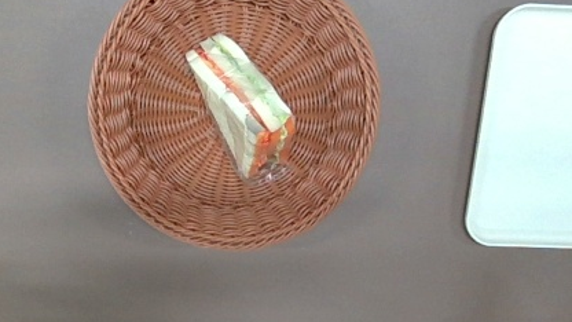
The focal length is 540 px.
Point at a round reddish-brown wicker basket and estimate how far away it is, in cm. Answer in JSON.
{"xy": [131, 108], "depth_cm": 57.6}
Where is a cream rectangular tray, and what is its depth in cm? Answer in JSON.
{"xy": [569, 127], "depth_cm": 59.1}
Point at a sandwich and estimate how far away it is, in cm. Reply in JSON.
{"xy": [239, 105], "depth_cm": 48.5}
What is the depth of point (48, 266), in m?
0.636
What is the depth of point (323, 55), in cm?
56.1
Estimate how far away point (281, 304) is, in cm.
64.6
